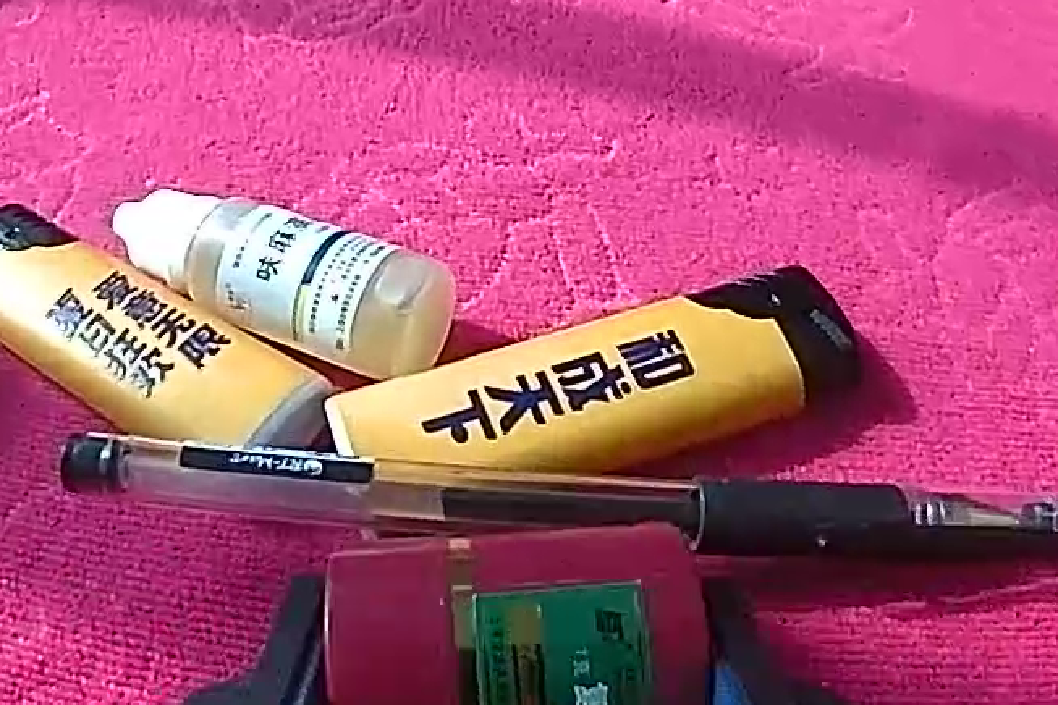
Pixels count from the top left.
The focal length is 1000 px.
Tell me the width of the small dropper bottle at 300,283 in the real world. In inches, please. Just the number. 0.8
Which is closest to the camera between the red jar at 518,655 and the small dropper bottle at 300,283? red jar
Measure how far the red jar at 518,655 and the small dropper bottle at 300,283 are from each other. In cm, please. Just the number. 6.8
